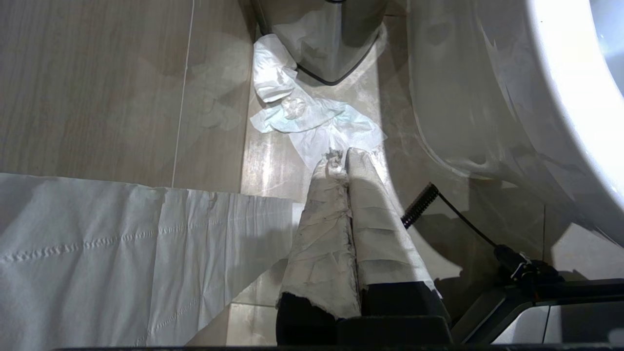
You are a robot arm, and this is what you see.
In terms of distance from the camera, by what margin does the surface at (586,252) exceed the surface at (87,294)? -> about 48.1 centimetres
The surface at (27,271) further away than the surface at (514,200)? Return a boolean. -> false
Going by depth from the camera, is the surface at (390,43) the nearer one relative to the surface at (513,17)? Return a boolean. -> false
Depth of the surface at (542,29) from the viewer? -> about 22.8 centimetres
Give me the direct distance from the surface at (87,294) to the surface at (542,29). -> about 31.2 centimetres
